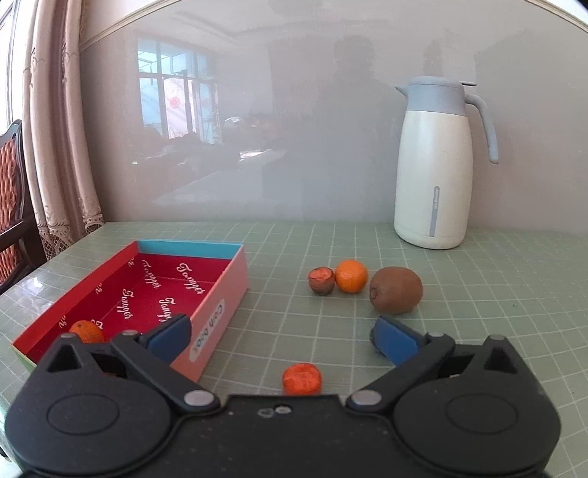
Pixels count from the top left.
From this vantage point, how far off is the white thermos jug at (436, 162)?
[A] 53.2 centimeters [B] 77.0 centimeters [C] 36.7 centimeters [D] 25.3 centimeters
[C] 36.7 centimeters

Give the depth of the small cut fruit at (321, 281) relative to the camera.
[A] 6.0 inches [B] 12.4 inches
[B] 12.4 inches

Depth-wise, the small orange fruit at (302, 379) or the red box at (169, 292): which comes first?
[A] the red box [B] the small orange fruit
[B] the small orange fruit

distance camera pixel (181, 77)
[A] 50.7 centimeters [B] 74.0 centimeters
[A] 50.7 centimeters

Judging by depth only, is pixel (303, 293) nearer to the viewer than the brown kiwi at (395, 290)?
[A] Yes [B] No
[B] No

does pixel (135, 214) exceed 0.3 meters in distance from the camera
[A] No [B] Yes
[B] Yes

